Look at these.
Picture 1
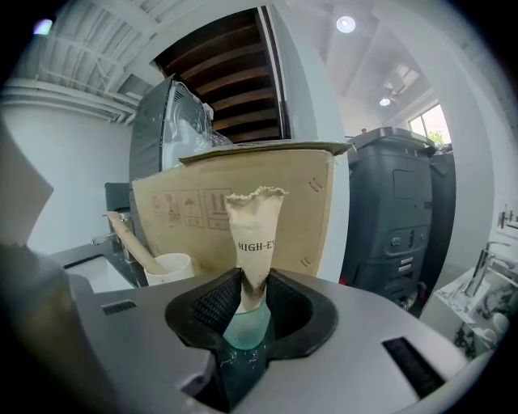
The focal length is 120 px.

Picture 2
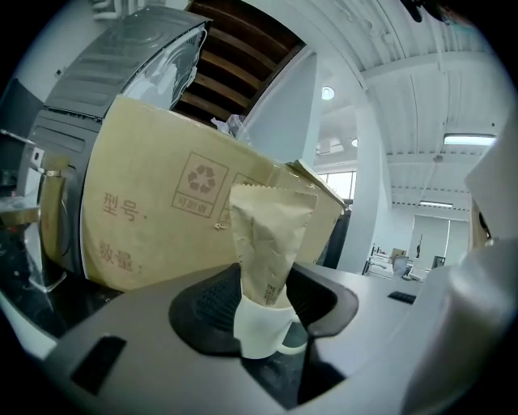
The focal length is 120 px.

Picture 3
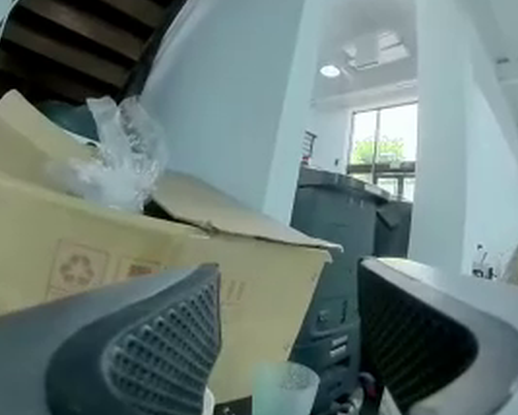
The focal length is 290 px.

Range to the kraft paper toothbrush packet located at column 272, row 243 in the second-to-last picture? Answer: 7.6 cm
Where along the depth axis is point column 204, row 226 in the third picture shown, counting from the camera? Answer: 35.1 cm
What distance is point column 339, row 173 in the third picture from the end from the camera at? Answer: 33.8 cm
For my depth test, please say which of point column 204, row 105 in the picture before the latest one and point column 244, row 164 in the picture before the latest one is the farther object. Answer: point column 204, row 105 in the picture before the latest one
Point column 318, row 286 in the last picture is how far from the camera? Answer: 99.0 cm
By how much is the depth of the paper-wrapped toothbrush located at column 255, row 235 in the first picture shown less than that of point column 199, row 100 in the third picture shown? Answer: 105.6 cm
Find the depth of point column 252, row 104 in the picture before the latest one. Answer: 124.3 cm
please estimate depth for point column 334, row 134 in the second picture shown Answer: 225.9 cm
